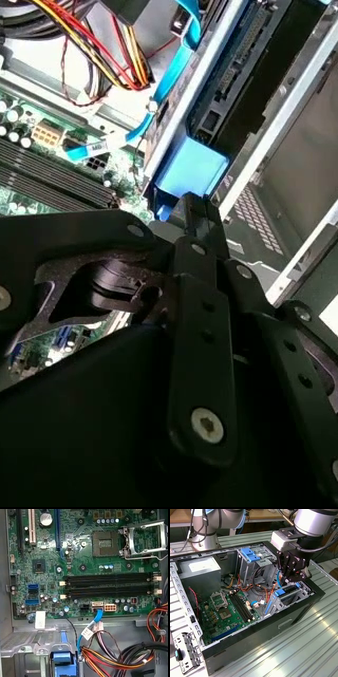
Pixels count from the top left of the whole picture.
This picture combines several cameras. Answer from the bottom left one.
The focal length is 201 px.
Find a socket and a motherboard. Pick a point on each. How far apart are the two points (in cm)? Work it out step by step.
Socket: pixel (108, 540), depth ≈ 32.7 cm
Motherboard: pixel (47, 548), depth ≈ 32.8 cm
Difference in the image plane ≈ 10.1 cm
Depth difference = 32.8 - 32.7 = 0.1 cm
Total distance = √(difference in the image plane² + depth difference²) = √(10.1² + 0.1²) = 10.1 cm
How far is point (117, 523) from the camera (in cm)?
32.5
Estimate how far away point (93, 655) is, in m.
0.29
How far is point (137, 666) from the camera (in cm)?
28.5
